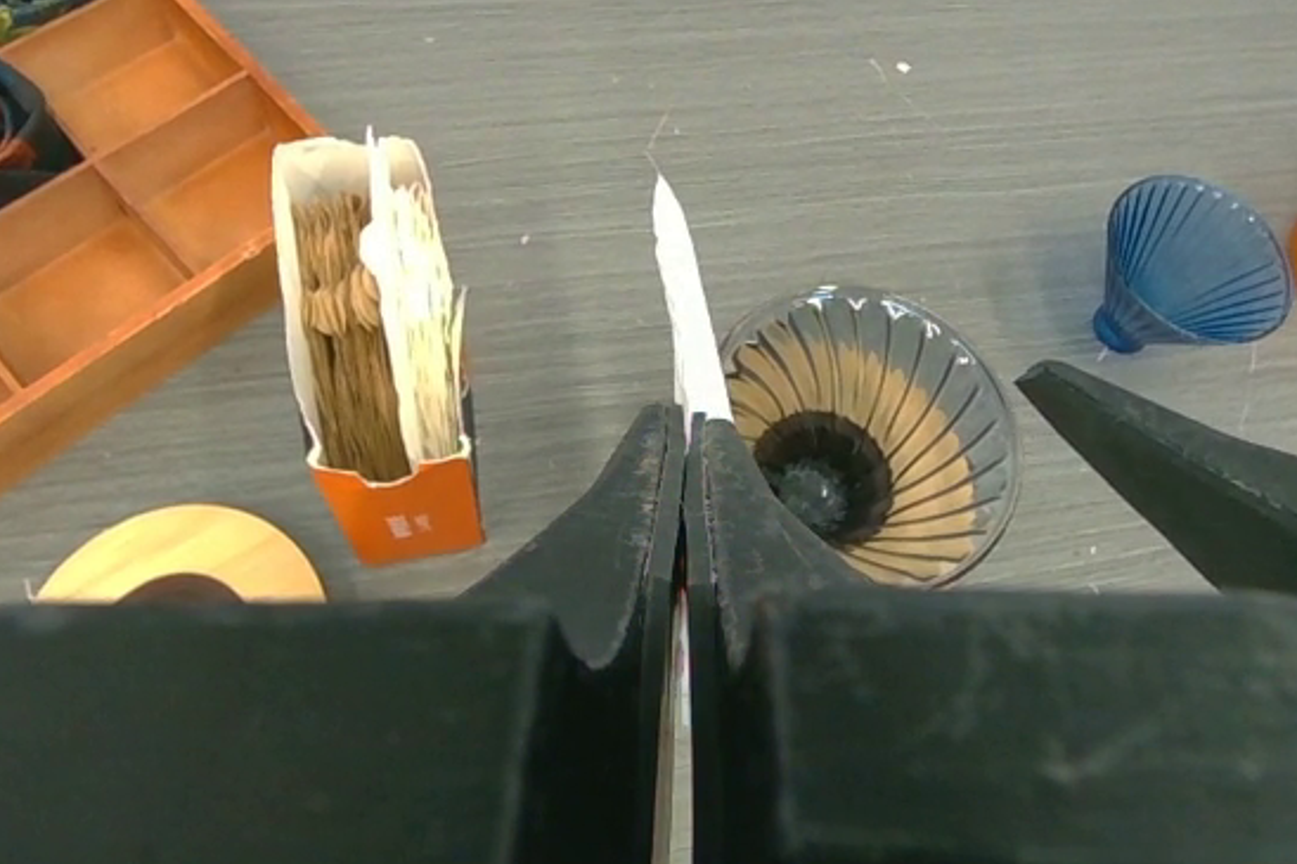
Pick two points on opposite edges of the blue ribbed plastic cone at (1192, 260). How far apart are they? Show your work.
True span ≈ 8.3 cm
Edge pixels: (1192, 178), (1192, 342)
Span in pixels = 342 − 178 = 164 px
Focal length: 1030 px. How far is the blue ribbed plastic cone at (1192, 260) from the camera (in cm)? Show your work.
Distance = focal length × true span / span in pixels = 1030 × 8.3 / 164 = 52.1 cm
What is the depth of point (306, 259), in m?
0.391
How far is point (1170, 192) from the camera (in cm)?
51.7
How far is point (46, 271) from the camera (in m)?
0.492
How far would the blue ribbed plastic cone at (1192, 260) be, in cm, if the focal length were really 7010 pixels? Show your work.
Distance = focal length × true span / span in pixels = 7010 × 8.3 / 164 = 354.8 cm
